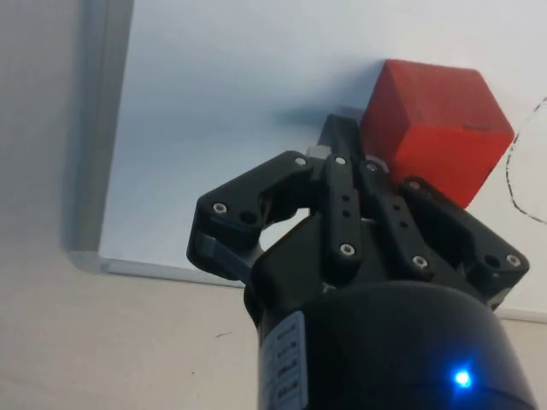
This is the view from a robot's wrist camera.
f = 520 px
Prompt: depth from camera for pixel column 501, row 95
Response: 10.8 inches.

Prompt: Find a cube. Give the pixel, then the depth in inches.
Response: column 435, row 129, 7.5 inches

Prompt: Camera distance of pixel column 22, row 210?
Response: 13.1 inches.

